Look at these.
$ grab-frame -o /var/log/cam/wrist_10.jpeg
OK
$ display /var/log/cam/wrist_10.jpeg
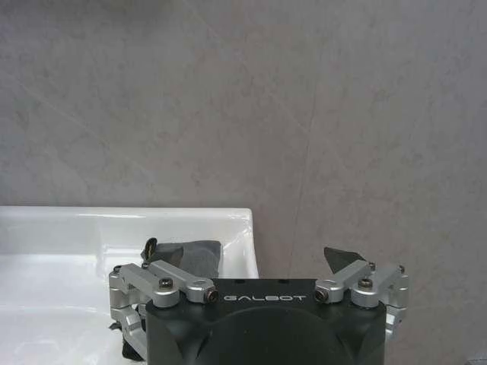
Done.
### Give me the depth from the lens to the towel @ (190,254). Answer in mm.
377

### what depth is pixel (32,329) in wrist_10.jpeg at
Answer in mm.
345

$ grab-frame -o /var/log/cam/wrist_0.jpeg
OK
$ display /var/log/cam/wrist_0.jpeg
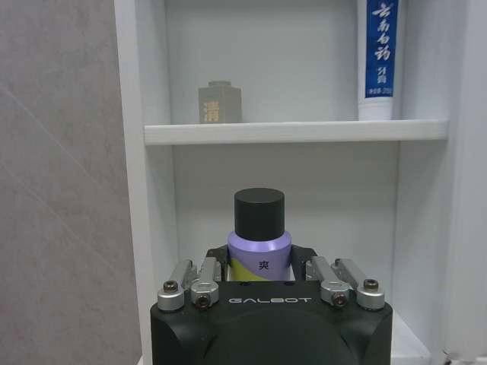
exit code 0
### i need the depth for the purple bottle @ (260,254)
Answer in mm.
183

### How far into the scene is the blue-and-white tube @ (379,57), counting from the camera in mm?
289

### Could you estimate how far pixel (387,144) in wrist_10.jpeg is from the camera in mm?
432

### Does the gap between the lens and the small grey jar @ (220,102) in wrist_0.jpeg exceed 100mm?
yes

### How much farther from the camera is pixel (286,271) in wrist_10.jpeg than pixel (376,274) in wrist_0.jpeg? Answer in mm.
159

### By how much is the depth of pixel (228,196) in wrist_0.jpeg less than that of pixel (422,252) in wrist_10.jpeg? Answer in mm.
169

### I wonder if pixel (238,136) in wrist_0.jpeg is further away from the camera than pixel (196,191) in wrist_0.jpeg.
no

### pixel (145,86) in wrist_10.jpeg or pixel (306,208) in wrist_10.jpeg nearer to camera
pixel (145,86) in wrist_10.jpeg

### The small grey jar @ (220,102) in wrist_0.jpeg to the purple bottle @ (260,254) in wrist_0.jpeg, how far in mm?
167

